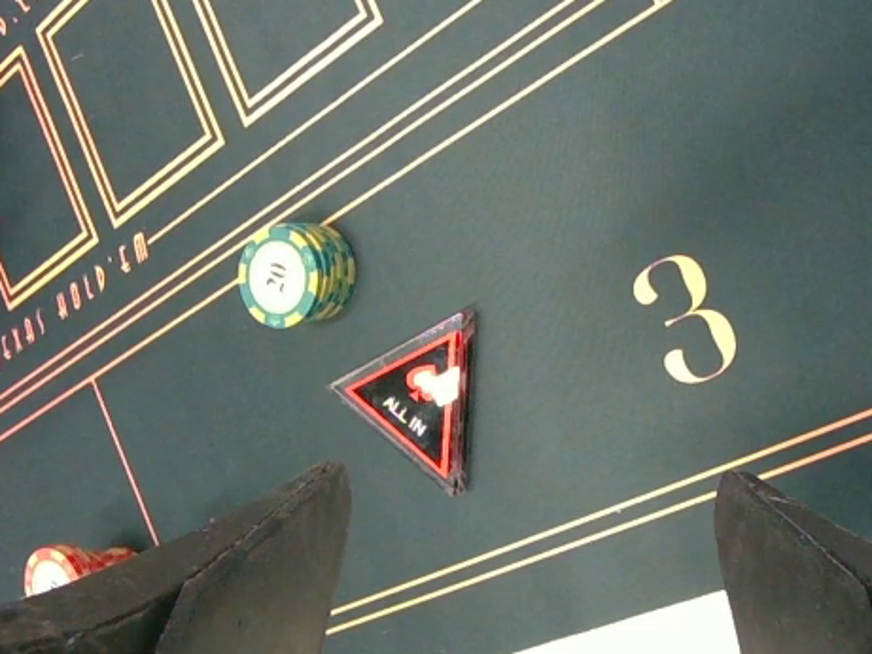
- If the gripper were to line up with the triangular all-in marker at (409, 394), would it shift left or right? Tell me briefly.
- My answer: left.
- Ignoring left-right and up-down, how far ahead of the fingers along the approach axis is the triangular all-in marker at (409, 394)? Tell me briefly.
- About 103 mm along the axis.
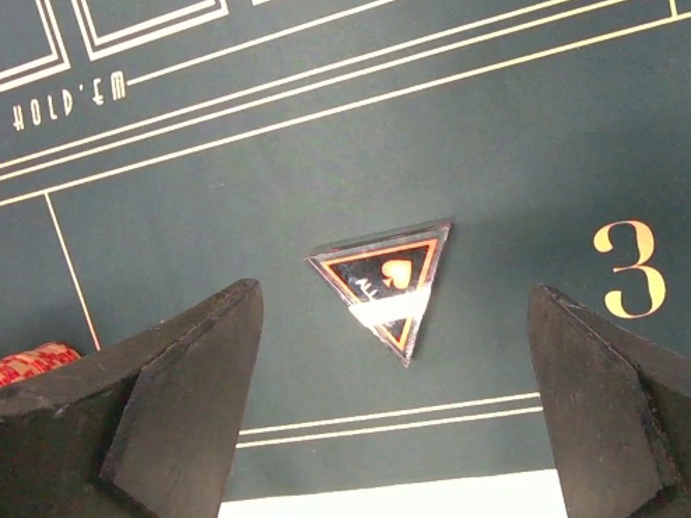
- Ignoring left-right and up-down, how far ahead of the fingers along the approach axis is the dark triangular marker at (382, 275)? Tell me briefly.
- About 66 mm along the axis.
